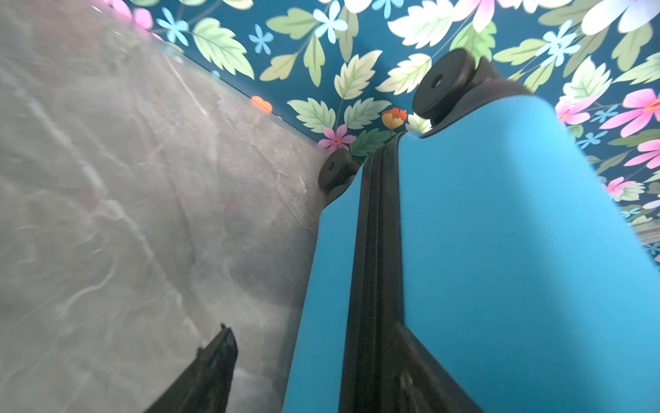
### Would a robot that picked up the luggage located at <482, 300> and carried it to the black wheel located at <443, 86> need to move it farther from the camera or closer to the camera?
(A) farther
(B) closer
A

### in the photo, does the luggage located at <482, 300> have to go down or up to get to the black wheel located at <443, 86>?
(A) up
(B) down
A

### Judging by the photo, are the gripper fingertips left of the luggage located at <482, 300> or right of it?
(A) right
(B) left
B

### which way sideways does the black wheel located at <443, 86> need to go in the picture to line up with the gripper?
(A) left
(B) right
A

